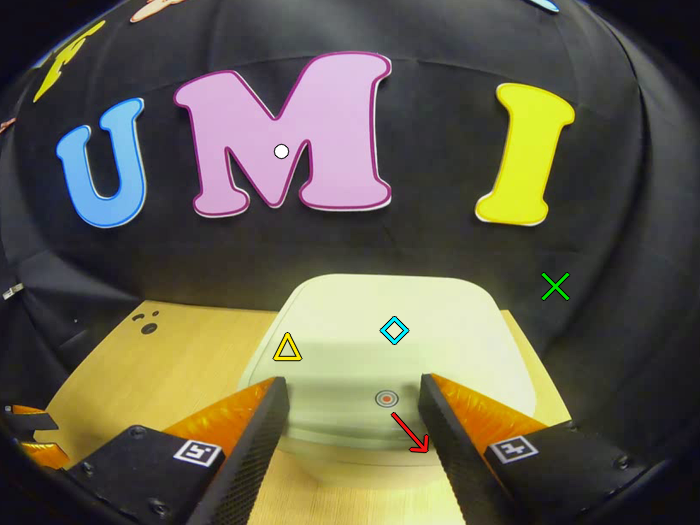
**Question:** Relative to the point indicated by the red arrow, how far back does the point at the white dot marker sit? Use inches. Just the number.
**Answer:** 10.2

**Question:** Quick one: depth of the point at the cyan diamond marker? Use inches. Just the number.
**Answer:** 8.0

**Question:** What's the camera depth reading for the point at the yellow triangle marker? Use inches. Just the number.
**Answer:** 7.5

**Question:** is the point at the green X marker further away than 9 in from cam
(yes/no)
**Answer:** yes

